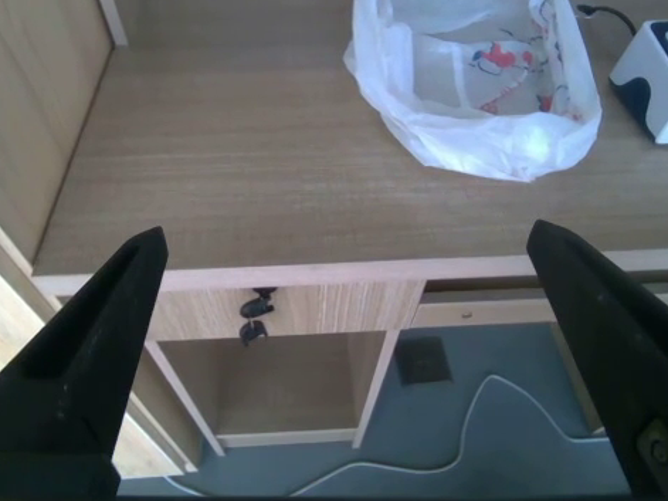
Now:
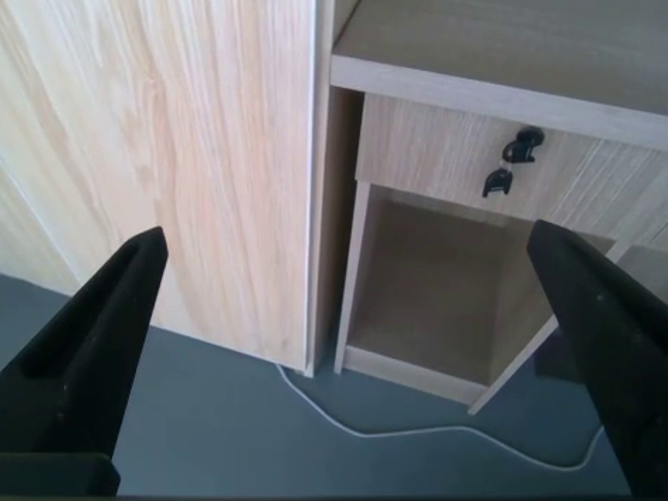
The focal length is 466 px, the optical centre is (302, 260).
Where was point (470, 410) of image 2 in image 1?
[353, 445]
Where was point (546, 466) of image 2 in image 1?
[430, 473]
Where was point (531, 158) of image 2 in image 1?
[269, 307]
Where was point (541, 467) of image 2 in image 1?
[426, 476]
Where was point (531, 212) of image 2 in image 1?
[302, 329]
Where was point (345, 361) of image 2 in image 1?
[223, 445]
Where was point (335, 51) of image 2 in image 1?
[36, 273]
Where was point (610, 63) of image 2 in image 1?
[311, 207]
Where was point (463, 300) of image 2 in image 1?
[316, 348]
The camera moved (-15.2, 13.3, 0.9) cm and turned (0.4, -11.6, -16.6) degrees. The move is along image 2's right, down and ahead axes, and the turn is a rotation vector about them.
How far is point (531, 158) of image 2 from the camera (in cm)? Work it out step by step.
In image 1: (269, 307)
Lens distortion: small
With the camera's turn undone = (269, 307) rotated by (-0.4, 11.6, 16.6) degrees = (350, 313)
Disparity in x = 350 − 531 = -181 px
Pixels from centre = 350 − 302 = 48 px
Depth = (focal length × move right − pixels from centre × move ahead) ÷ disparity = (466 × (-15.2) − 48 × 0.9) ÷ (-181) = (-7083.2 − 43.2) ÷ (-181) = -7126.4 ÷ (-181) = 39.4 cm
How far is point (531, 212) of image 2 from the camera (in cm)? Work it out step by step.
In image 1: (302, 329)
Lens distortion: small
With the camera's turn undone = (302, 329) rotated by (-0.4, 11.6, 16.6) degrees = (376, 344)
Disparity in x = 376 − 531 = -155 px
Pixels from centre = 376 − 302 = 74 px
Depth = (focal length × move right − pixels from centre × move ahead) ÷ disparity = (466 × (-15.2) − 74 × 0.9) ÷ (-155) = (-7083.2 − 66.6) ÷ (-155) = -7149.8 ÷ (-155) = 46.1 cm
